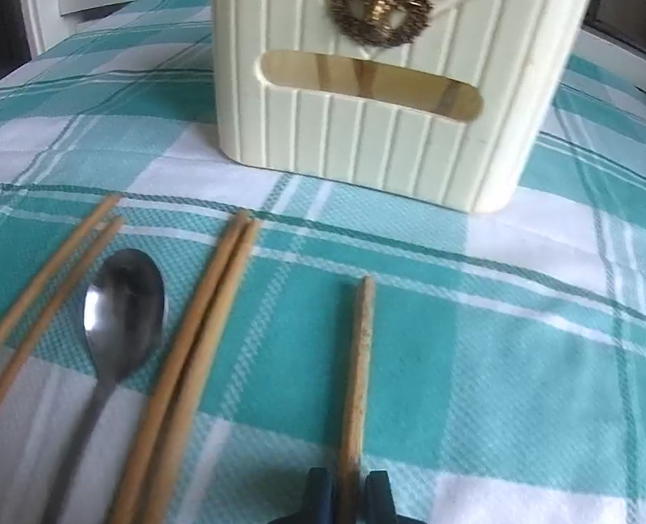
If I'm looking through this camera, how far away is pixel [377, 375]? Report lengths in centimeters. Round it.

~14 centimeters

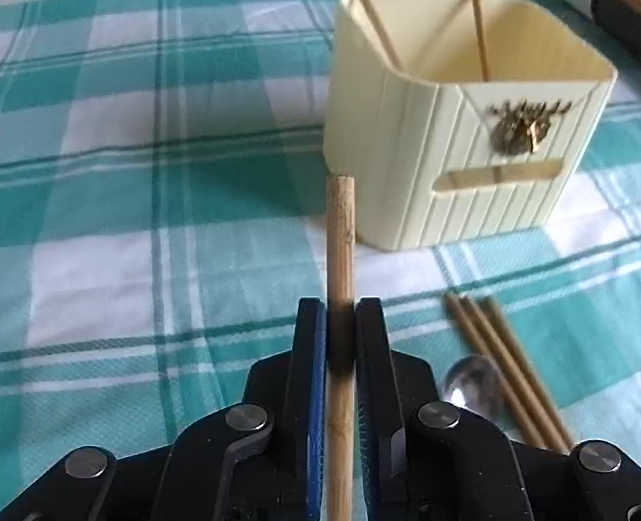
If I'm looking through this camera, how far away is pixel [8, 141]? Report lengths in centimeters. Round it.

~37 centimeters

